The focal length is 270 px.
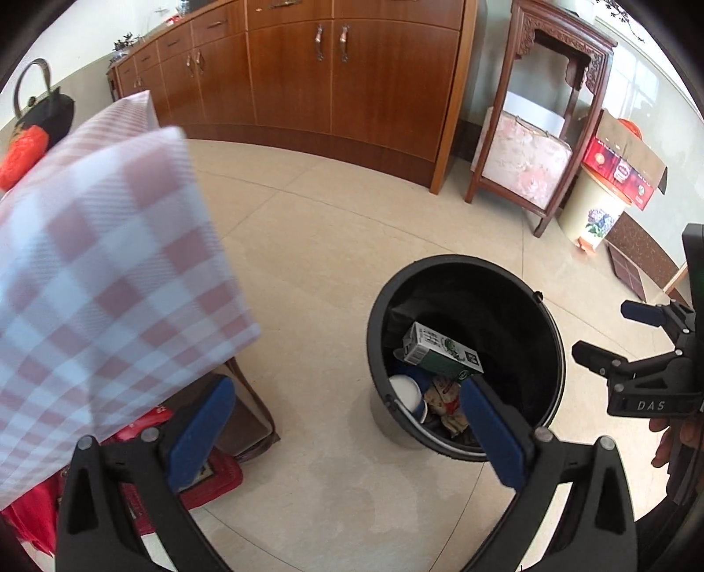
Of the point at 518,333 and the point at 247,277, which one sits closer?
the point at 518,333

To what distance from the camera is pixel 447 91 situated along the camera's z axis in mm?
536

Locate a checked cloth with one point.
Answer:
(110,273)

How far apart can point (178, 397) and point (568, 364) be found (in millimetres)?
755

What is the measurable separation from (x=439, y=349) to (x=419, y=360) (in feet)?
0.105

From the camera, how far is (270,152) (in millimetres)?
971

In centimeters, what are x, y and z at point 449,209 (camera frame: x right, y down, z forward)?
(33.2, -28.6, 77.1)

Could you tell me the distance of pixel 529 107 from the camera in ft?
1.828

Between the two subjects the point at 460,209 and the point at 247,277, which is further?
the point at 460,209

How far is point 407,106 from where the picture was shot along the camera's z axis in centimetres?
63.2

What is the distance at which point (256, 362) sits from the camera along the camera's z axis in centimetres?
47.7

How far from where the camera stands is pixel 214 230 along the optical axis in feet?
0.257

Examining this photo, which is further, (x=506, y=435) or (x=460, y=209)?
(x=460, y=209)

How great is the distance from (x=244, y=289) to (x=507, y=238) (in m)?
0.763

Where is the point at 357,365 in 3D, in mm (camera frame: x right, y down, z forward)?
(24, 120, 482)

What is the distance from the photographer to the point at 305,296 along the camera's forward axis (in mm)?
565

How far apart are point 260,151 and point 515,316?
1.110 m

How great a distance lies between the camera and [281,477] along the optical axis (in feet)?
1.185
